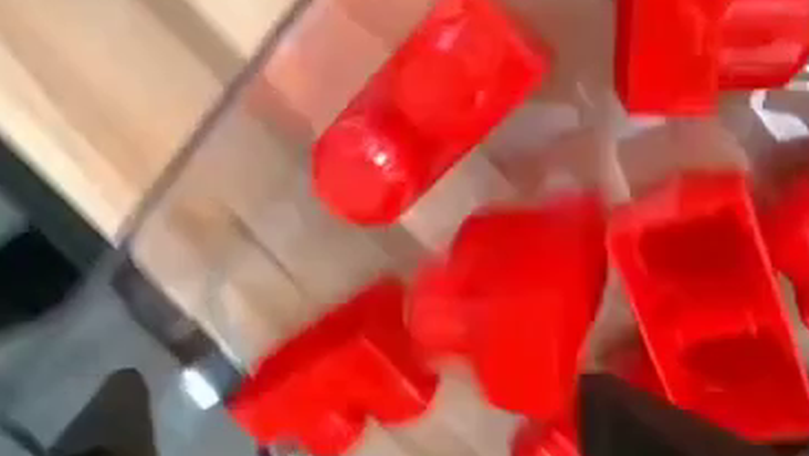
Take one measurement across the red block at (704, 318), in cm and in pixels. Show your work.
Physical size ≈ 3.1 cm
Opposite edges: (641, 339), (780, 294)
Apparent size = sqrt((780 - 641)^2 + (339 - 294)^2) = 146 px
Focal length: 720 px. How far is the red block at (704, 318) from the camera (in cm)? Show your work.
Depth = focal length * physical size / apparent size = 720 * 3.1 / 146 = 15.3 cm
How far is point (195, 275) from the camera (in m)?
0.264
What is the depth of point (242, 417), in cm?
23.9
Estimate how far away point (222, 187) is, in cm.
24.4
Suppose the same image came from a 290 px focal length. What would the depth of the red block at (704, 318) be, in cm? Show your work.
Depth = focal length * physical size / apparent size = 290 * 3.1 / 146 = 6.2 cm
